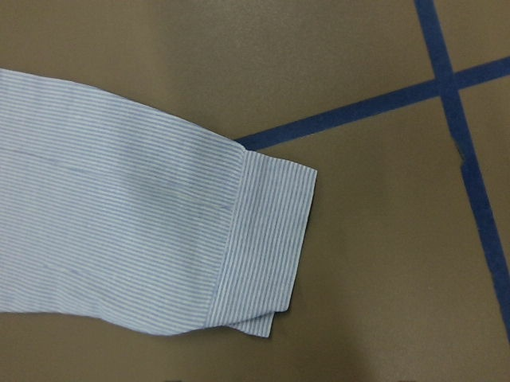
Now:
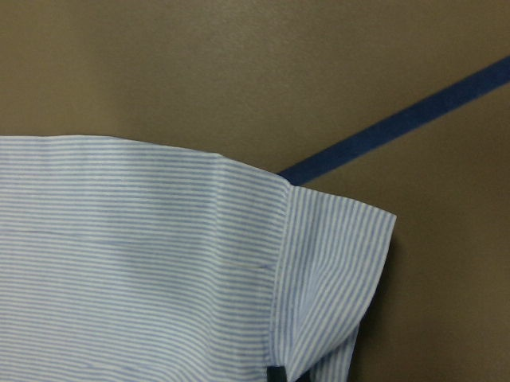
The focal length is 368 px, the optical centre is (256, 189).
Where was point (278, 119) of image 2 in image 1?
[227, 99]
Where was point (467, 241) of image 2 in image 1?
[347, 216]
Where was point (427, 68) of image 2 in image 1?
[344, 81]
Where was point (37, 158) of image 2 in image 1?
[32, 93]
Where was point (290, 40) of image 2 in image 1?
[248, 39]
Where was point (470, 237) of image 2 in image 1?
[350, 213]
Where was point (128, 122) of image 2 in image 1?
[111, 78]
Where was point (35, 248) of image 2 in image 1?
[18, 165]
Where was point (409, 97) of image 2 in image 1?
[327, 101]
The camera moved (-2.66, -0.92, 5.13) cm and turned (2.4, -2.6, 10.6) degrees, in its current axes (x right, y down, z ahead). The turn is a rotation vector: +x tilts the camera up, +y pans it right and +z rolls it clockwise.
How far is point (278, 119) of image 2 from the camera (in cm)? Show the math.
In image 1: (227, 99)
Lens distortion: small
With the camera's turn undone = (227, 99) rotated by (-2.4, 2.6, -10.6) degrees = (229, 121)
Disparity in x = 229 − 278 = -49 px
Pixels from centre = 229 − 256 = -27 px
Depth = (focal length × move right − pixels from centre × move ahead) ÷ disparity = (368 × (-2.66) − (-27) × 5.13) ÷ (-49) = (-978.88 − (-138.51)) ÷ (-49) = -840.37 ÷ (-49) = 17.2 cm
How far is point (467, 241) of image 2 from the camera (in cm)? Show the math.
In image 1: (347, 216)
Lens distortion: small
With the camera's turn undone = (347, 216) rotated by (-2.4, 2.6, -10.6) degrees = (370, 213)
Disparity in x = 370 − 467 = -97 px
Pixels from centre = 370 − 256 = 114 px
Depth = (focal length × move right − pixels from centre × move ahead) ÷ disparity = (368 × (-2.66) − 114 × 5.13) ÷ (-97) = (-978.88 − 584.82) ÷ (-97) = -1563.7 ÷ (-97) = 16.1 cm
